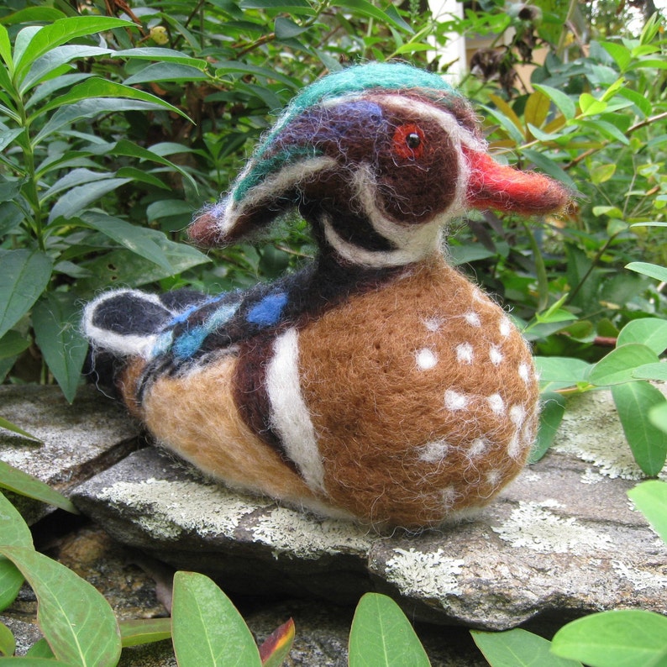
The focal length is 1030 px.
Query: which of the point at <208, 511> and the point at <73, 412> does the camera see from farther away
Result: The point at <73, 412>.
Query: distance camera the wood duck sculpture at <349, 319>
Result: 316mm.
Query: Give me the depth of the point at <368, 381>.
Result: 309mm.
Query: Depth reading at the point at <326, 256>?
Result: 329mm.
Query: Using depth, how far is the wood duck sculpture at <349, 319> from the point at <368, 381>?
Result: 21mm.
